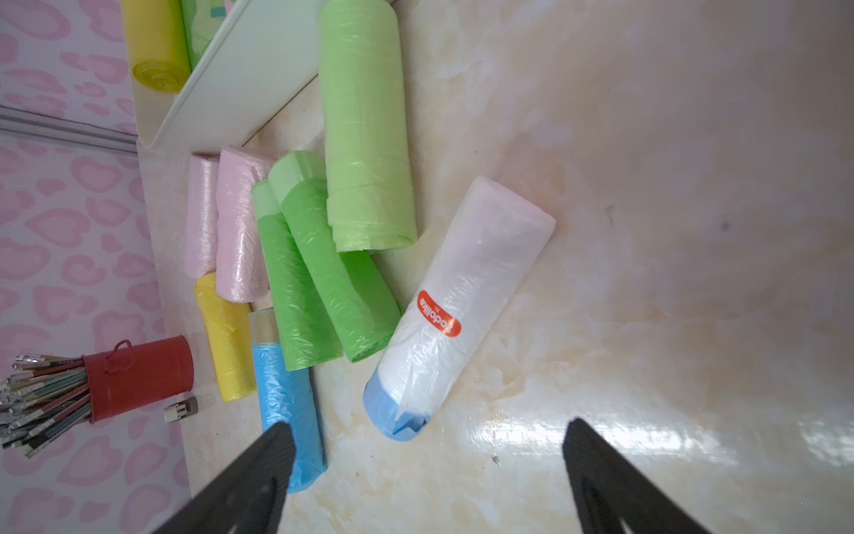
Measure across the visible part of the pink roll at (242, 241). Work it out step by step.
Physical size ~ 13.2 cm
Opposite edges: (240, 302), (246, 152)
Size in pixels = sqrt((246 - 240)**2 + (302 - 152)**2) = 150 px
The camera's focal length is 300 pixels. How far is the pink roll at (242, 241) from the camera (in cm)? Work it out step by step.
Depth = focal length * physical size / size in pixels = 300 * 13.2 / 150 = 26.4 cm
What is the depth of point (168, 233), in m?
0.530
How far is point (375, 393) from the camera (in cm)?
17.8
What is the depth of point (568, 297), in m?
0.150
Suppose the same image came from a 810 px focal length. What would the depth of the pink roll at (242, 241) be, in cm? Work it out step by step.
Depth = focal length * physical size / size in pixels = 810 * 13.2 / 150 = 71.3 cm
